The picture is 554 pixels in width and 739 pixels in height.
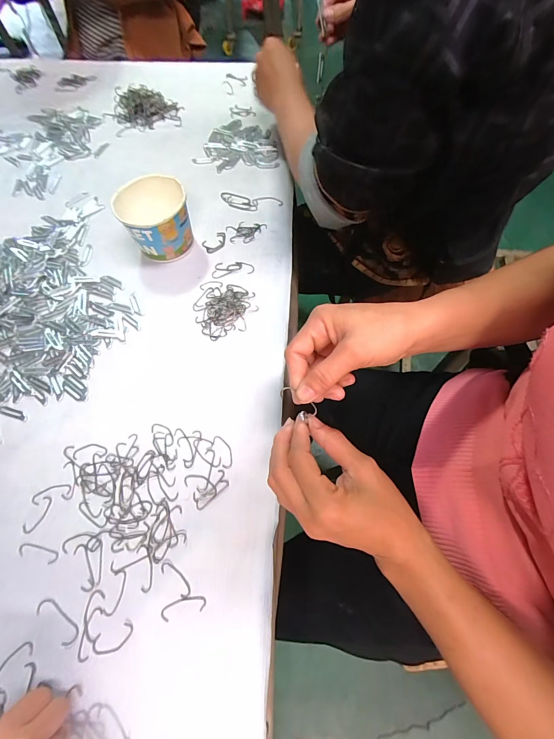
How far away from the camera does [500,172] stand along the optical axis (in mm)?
358

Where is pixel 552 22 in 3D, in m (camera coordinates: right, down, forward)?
(0.208, -0.263, 0.240)

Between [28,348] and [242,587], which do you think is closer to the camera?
[242,587]

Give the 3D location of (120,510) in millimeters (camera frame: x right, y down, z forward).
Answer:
(-162, 146, 322)

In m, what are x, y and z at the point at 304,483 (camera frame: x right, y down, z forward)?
(0.019, 0.081, 0.220)

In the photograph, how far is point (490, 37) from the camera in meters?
0.235

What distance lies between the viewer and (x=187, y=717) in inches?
10.06

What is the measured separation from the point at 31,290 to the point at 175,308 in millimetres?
198

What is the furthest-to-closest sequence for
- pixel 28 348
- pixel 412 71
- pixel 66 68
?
pixel 66 68 > pixel 28 348 > pixel 412 71

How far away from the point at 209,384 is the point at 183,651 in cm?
25.3

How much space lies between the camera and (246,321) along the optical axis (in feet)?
1.347

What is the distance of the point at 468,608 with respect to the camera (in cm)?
20.8

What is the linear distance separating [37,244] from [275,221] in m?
0.352

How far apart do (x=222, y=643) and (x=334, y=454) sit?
206mm

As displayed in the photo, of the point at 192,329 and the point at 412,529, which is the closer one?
the point at 412,529

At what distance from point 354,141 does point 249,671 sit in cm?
50.3

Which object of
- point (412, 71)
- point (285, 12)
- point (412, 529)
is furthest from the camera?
point (285, 12)

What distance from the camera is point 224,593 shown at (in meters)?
0.291

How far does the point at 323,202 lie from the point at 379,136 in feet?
0.307

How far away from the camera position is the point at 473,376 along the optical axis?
0.364 metres

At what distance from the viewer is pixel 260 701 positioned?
10.21 inches

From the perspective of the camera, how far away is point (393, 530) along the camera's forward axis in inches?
8.52

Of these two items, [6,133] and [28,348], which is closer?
[28,348]
